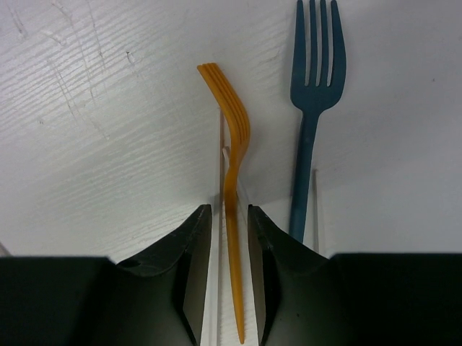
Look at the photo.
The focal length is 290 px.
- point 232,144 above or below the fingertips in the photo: above
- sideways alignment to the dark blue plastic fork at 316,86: right by 1.6 inches
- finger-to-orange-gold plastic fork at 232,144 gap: 1.4 inches
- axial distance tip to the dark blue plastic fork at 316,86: 1.4 inches
